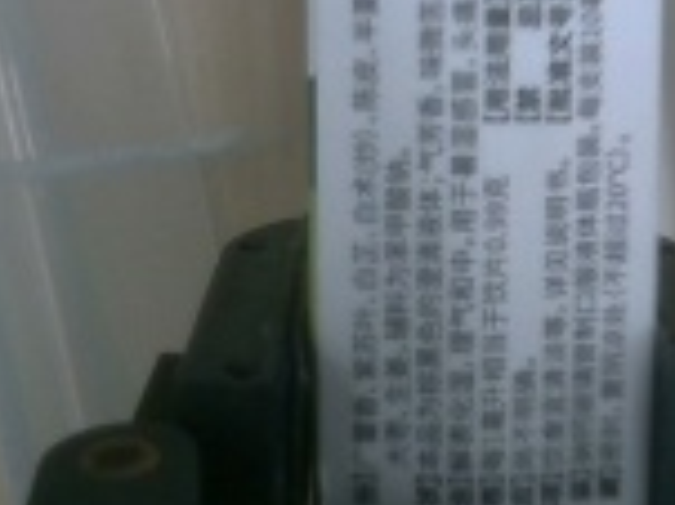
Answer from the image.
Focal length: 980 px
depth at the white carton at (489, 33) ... 7.8 centimetres
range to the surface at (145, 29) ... 17.7 centimetres
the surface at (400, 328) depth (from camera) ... 8.1 centimetres
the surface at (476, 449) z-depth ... 8.2 centimetres
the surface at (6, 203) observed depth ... 18.1 centimetres
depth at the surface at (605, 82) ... 7.9 centimetres
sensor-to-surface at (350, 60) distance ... 7.8 centimetres
